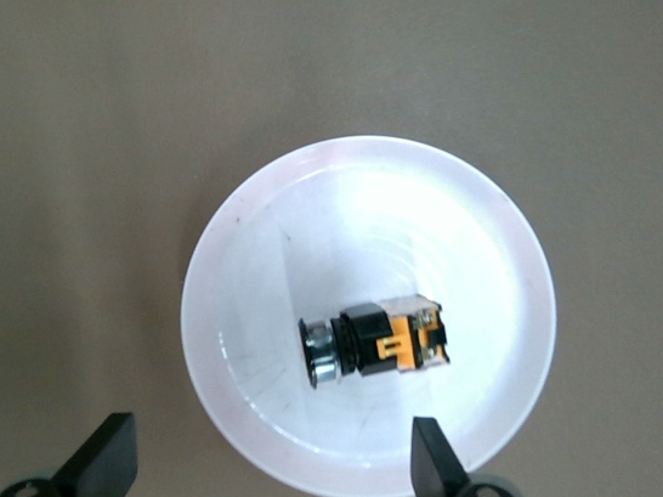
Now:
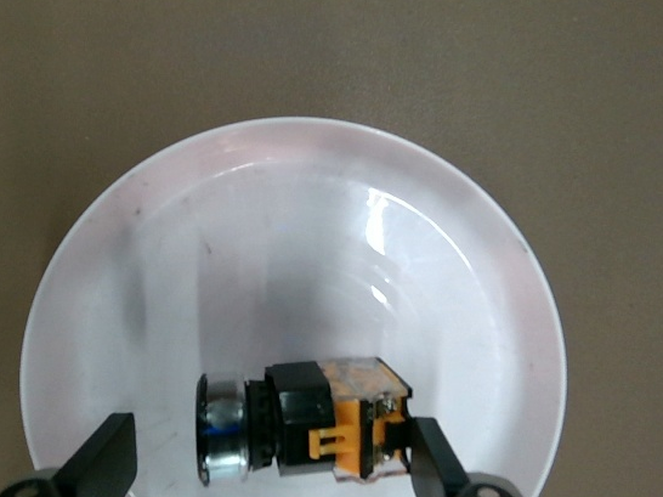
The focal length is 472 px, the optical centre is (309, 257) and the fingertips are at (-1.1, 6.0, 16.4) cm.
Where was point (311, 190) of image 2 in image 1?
[352, 185]
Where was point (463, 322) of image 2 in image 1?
[475, 259]
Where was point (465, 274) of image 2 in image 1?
[471, 224]
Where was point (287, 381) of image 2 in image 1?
[356, 314]
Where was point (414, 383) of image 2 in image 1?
[442, 303]
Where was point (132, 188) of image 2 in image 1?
[234, 204]
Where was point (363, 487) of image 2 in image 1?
[419, 376]
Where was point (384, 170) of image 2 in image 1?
[400, 163]
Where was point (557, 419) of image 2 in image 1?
[551, 315]
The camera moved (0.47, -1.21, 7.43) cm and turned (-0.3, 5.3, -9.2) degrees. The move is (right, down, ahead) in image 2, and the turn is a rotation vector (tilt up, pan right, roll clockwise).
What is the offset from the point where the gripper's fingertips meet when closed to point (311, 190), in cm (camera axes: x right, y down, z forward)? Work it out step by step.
Match in image 1: (352, 185)
Lens distortion: small
Without the rotation = (352, 185) rotated by (0.3, -5.3, 9.2) degrees = (320, 187)
Disparity in x = 320 - 311 = 9 px, too small to triangulate
Estimated depth ≈ 16.4 cm
Right of the camera = (x - centre x) · depth / focal length = (311 - 309) · 16.4 / 472 = 0.1 cm
Down from the camera = (y - centre y) · depth / focal length = (190 - 257) · 16.4 / 472 = -2.3 cm
From the fingertips = (right, down, depth) - fingertips = (0.1, -2.3, 16.4) - (-1.1, 6.0, 16.4) = (1.2, -8.3, 0.0) cm
Between the fingers? no
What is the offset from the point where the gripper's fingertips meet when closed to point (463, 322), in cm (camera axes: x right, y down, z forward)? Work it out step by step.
Match in image 1: (475, 259)
Lens distortion: small
Without the rotation = (475, 259) rotated by (0.3, -5.3, 9.2) degrees = (425, 279)
Disparity in y = 279 - 322 = -43 px
Pixels from centre = 279 - 257 = 22 px
Depth = (focal length · move down - pixels from centre · move ahead) / disparity = (472 · (-1.21) - 22 · 7.43) / (-43) = (-571.12 - 163.46) / (-43) = -734.58 / (-43) = 17.1 cm
Right of the camera = (x - centre x) · depth / focal length = (463 - 309) · 17.1 / 472 = 5.6 cm
Down from the camera = (y - centre y) · depth / focal length = (322 - 257) · 17.1 / 472 = 2.4 cm
From the fingertips = (right, down, depth) - fingertips = (5.6, 2.4, 17.1) - (-1.1, 6.0, 16.4) = (6.7, -3.6, 0.7) cm
Between the fingers? no
